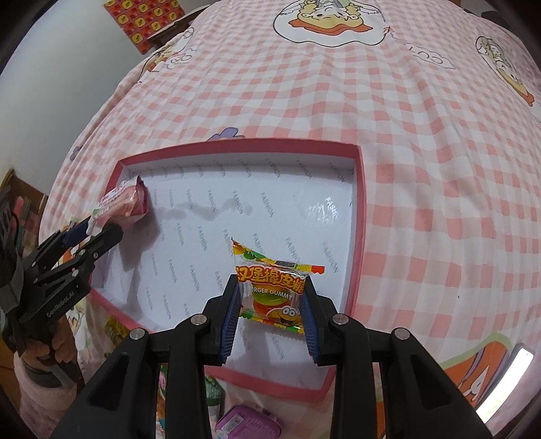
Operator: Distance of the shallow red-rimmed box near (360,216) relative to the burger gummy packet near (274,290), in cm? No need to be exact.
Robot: 7
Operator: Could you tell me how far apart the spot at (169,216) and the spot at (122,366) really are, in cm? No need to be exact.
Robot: 17
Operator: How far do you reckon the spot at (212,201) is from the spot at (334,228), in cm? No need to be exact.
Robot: 11
